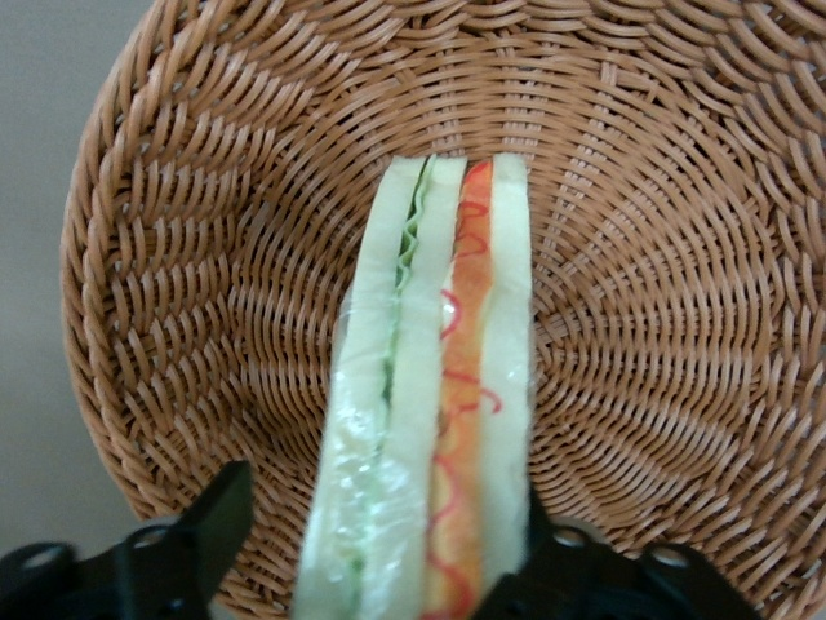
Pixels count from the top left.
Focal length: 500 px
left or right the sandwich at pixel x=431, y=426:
Right
